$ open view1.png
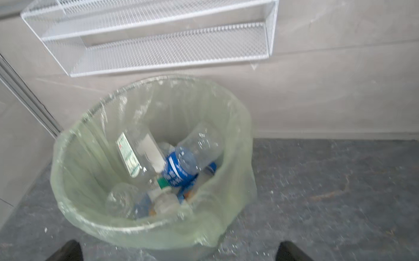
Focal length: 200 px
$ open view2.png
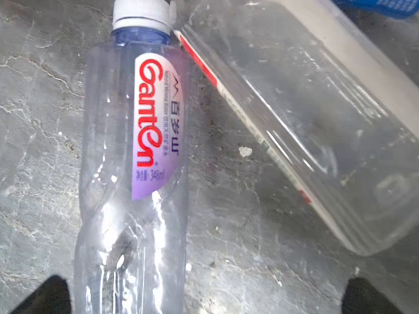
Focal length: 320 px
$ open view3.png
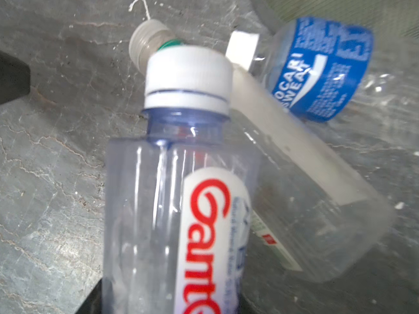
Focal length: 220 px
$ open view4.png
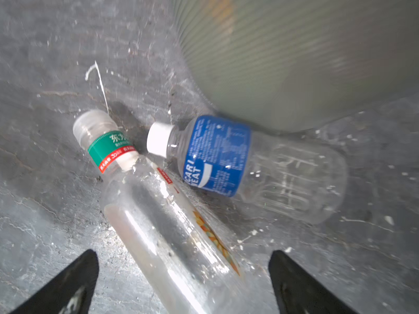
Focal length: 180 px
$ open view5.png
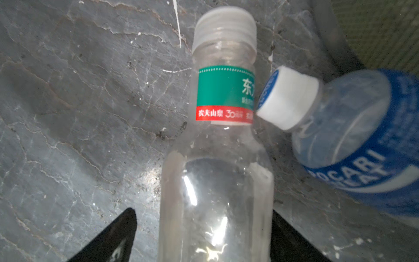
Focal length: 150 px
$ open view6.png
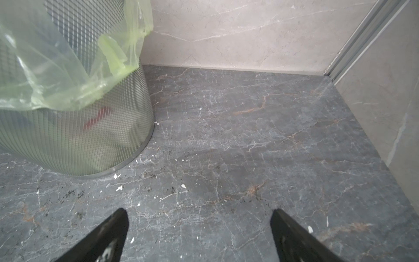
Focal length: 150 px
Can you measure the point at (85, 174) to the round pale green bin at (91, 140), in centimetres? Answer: 8.6 cm.
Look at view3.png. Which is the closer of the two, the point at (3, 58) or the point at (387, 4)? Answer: The point at (3, 58).
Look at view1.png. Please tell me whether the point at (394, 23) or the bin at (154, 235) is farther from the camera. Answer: The point at (394, 23).
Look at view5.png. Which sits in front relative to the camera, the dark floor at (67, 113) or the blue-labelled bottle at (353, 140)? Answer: The blue-labelled bottle.
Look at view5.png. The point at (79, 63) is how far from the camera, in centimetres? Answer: 13.7 cm.
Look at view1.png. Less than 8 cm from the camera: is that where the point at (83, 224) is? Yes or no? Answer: No.
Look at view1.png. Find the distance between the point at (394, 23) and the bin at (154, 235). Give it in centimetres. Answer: 53.0 cm.
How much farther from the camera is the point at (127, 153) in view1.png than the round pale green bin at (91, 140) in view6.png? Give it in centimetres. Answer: 13.2 cm.
